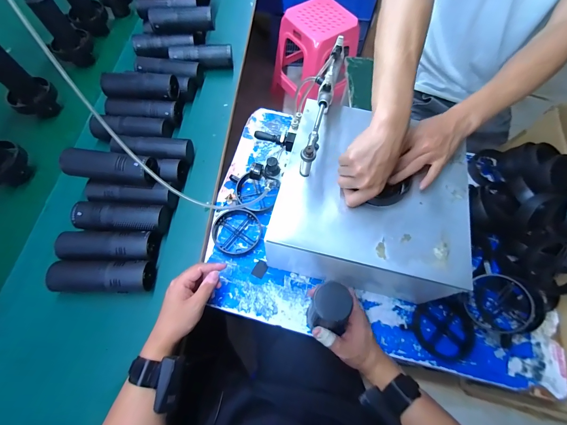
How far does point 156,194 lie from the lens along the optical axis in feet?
1.766

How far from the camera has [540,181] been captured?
1.775 feet

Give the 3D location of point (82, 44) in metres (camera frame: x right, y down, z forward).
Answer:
(-0.540, -0.451, 0.743)

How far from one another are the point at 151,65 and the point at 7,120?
36.3 centimetres

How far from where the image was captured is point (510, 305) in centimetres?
51.2

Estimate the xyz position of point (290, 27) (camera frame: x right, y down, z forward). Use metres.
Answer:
(0.037, -0.920, 1.372)

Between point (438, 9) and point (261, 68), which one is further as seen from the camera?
point (261, 68)

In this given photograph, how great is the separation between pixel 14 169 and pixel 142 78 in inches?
12.83

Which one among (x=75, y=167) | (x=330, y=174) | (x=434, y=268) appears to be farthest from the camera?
(x=75, y=167)

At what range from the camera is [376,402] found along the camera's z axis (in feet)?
1.292

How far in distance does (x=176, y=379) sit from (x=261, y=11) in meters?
1.846

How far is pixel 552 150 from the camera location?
0.585 meters

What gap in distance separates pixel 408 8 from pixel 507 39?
15.12 inches

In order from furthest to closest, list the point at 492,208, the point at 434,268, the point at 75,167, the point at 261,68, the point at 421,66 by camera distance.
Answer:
1. the point at 261,68
2. the point at 421,66
3. the point at 492,208
4. the point at 75,167
5. the point at 434,268

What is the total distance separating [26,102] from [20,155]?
0.629ft

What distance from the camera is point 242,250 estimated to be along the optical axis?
1.851 ft

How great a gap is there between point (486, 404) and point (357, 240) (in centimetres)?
118.4

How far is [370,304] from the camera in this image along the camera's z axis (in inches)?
20.87

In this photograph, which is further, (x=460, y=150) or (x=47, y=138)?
(x=47, y=138)

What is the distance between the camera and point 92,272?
0.475 meters

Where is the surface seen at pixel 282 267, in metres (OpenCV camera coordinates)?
(-0.002, 0.111, 0.553)

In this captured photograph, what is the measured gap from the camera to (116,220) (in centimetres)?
51.6

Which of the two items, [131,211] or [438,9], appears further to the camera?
[438,9]
